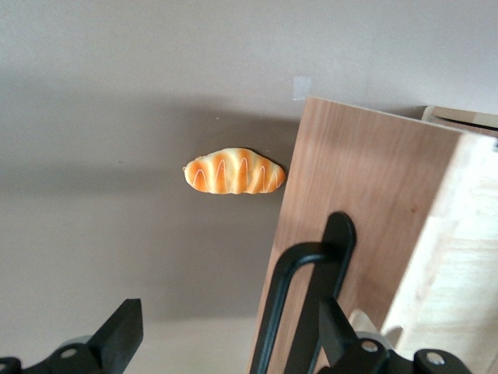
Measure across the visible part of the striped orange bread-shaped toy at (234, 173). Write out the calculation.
Physical size ≈ 5.9 cm
Edges: (234, 148), (234, 193)
Apparent size = 193 − 148 = 45 px
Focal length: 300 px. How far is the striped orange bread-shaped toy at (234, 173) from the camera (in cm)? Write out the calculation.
Depth = focal length × physical size / apparent size = 300 × 5.9 / 45 = 39.3 cm
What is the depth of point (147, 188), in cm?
40.4
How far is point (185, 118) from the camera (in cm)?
38.2
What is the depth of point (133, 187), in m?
0.400
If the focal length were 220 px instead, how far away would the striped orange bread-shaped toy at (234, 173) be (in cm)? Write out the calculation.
Depth = focal length × physical size / apparent size = 220 × 5.9 / 45 = 28.8 cm
